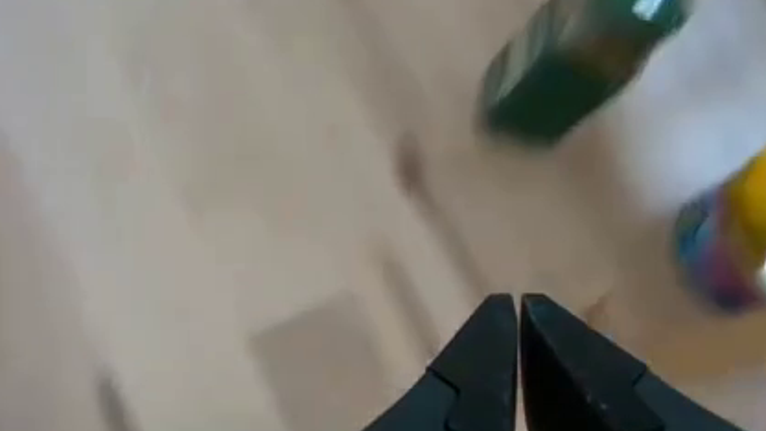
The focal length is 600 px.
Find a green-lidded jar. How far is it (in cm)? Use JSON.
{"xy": [566, 65], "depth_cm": 25.5}
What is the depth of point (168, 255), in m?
0.220
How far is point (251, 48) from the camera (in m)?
0.265
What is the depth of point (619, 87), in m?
0.266
